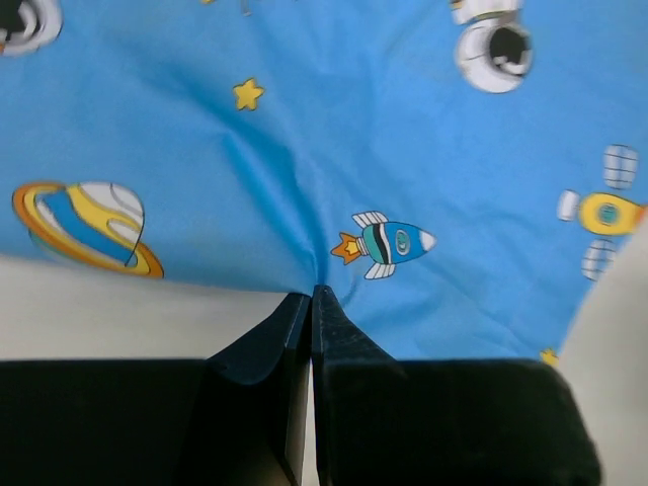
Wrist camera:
Prompt: Determine whether the spot at pixel (236, 14) is positioned at a distance of less than 400 millimetres from the camera.
Response: yes

Prompt: Out of the spot at pixel (338, 321) and the spot at pixel (149, 382), which is closer in?
Response: The spot at pixel (149, 382) is in front.

Prompt: Does the spot at pixel (88, 142) or the spot at pixel (441, 94) sit farther from the camera?
Response: Farther: the spot at pixel (441, 94)

Prompt: In this picture, how far from the camera is the spot at pixel (62, 152), in mm?
Response: The depth is 151 millimetres.

